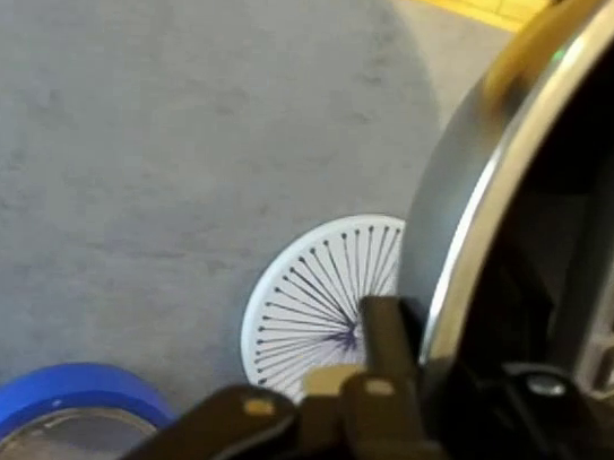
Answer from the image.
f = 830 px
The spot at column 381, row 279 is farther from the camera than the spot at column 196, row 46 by 6.8 cm.
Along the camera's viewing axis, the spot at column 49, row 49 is 28.9 cm out.
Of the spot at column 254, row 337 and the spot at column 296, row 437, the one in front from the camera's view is the spot at column 296, row 437.
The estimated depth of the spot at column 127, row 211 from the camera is 31.9 cm.
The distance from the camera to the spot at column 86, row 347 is 33.0 cm.
